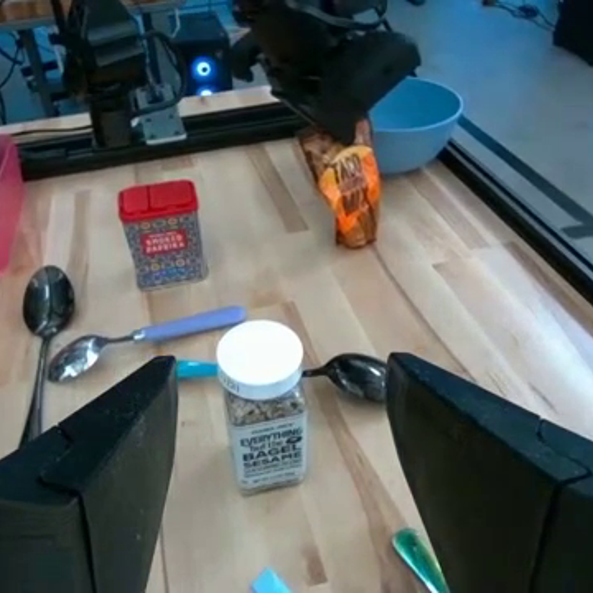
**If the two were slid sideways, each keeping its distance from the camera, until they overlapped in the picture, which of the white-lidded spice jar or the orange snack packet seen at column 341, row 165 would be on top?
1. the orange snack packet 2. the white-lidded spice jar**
2.

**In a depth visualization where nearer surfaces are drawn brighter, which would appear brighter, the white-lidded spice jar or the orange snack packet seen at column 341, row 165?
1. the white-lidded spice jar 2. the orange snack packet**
1.

